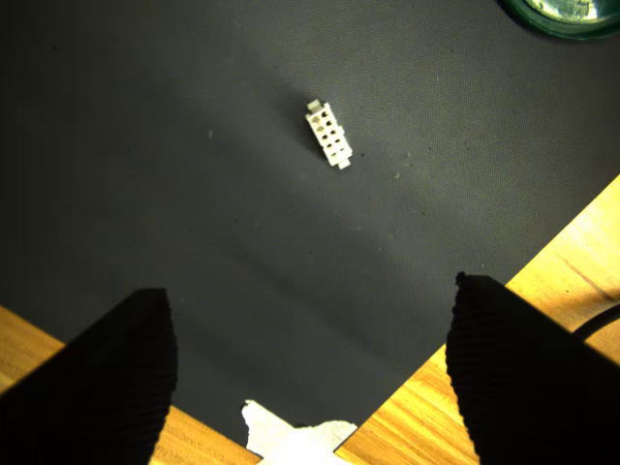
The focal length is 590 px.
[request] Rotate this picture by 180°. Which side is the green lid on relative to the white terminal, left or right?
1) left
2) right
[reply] 1
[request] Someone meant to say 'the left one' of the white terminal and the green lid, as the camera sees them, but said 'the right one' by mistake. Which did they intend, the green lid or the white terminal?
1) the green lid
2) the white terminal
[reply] 2
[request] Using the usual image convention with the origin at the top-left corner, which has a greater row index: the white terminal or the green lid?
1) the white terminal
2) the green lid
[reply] 1
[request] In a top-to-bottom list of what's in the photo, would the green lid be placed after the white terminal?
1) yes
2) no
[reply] 2
